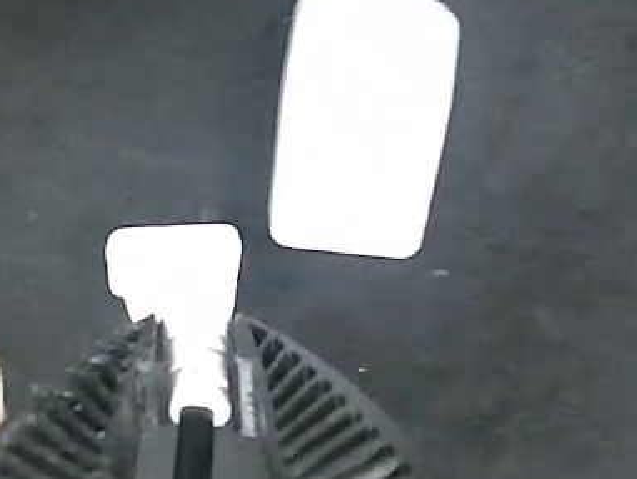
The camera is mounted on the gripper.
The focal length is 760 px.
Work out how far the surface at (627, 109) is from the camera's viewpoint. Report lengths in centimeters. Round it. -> 16
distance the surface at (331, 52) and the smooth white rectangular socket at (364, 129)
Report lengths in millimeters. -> 15
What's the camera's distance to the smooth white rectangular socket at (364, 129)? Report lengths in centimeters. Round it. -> 14
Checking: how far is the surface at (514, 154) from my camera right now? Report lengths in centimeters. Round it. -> 17
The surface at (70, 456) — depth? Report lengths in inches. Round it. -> 4
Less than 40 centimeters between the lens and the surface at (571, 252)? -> yep
